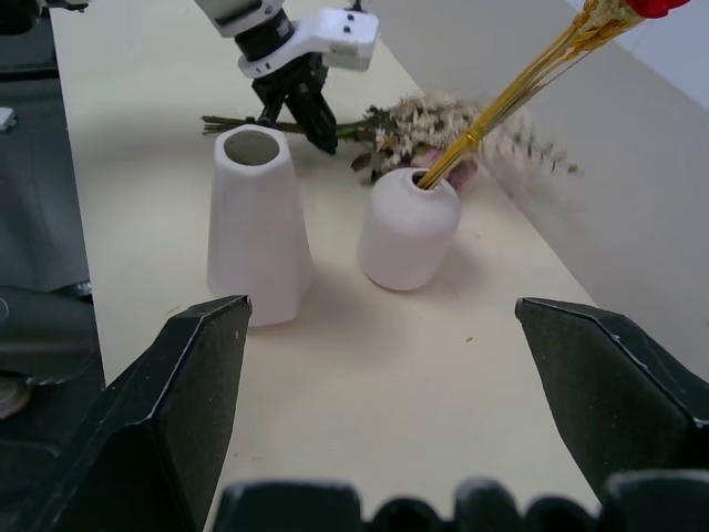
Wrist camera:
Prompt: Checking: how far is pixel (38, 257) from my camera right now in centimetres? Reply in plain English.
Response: It's roughly 100.1 cm from the lens.

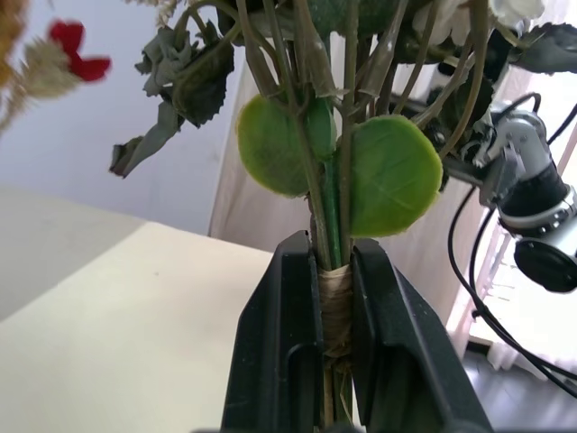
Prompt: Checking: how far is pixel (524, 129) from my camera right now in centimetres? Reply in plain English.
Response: It's roughly 28.9 cm from the lens.

